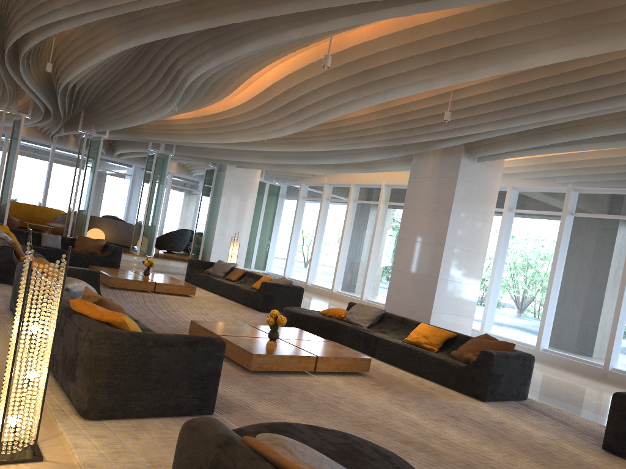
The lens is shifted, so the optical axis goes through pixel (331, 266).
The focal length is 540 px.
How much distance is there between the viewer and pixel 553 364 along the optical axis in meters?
10.5

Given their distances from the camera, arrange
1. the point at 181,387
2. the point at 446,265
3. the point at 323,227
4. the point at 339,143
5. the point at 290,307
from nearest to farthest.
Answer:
1. the point at 181,387
2. the point at 290,307
3. the point at 446,265
4. the point at 339,143
5. the point at 323,227

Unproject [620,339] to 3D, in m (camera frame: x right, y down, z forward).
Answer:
(5.22, 1.34, 9.82)

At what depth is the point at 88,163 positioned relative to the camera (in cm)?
1596

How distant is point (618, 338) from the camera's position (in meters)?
9.78

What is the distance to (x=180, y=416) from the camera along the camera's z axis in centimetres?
387

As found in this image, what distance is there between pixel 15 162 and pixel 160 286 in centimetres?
727

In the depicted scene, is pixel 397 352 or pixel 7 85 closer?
pixel 397 352

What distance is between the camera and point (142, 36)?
6.81 meters

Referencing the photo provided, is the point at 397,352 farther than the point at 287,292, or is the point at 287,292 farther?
the point at 287,292

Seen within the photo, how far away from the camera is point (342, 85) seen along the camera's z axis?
7.78 metres

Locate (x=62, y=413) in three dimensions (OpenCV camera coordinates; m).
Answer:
(-1.75, 0.96, 3.53)

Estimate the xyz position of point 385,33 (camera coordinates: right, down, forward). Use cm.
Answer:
(61, -265, 618)

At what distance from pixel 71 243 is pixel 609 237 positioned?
1142 cm

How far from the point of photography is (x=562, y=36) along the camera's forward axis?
4.94 m

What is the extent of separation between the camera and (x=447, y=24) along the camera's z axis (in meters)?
5.62

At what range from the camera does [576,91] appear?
243 inches

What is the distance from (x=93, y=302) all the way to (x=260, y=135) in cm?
823

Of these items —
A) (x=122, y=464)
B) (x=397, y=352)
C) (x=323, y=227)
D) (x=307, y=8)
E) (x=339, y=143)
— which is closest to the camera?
(x=122, y=464)

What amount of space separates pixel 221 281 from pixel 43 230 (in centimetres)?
1128

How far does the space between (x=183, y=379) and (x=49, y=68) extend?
25.4ft

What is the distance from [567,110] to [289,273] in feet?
42.3

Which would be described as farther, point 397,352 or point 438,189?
point 438,189
